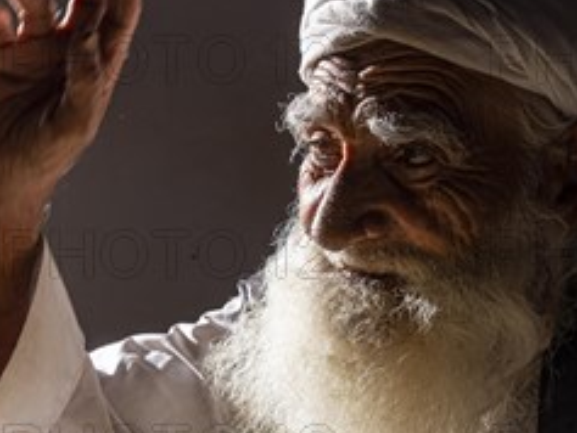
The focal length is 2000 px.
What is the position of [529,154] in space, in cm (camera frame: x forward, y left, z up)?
(254, -30, 8)

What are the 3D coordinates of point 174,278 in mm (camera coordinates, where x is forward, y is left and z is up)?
(4799, 274, -149)

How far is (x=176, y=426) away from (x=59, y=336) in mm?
247

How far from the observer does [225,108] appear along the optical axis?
4784mm

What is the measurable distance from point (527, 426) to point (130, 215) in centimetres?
237

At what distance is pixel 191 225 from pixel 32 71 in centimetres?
233

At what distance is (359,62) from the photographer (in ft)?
8.29

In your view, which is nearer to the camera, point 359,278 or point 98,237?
point 359,278

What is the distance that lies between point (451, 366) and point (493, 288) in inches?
4.3

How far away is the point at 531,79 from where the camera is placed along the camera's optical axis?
250 centimetres

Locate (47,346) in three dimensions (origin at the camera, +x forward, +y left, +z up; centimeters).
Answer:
(260, 31, -17)

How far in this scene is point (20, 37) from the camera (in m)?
2.45

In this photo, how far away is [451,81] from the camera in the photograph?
250 centimetres

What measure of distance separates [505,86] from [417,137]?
16 centimetres

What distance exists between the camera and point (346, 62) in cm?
254

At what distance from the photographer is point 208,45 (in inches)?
187

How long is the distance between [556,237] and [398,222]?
0.23 meters

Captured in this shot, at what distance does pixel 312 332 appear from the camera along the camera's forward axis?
8.35 ft

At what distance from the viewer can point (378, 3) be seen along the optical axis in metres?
2.50

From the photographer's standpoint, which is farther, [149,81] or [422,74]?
[149,81]

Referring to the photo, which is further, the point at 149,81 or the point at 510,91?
the point at 149,81
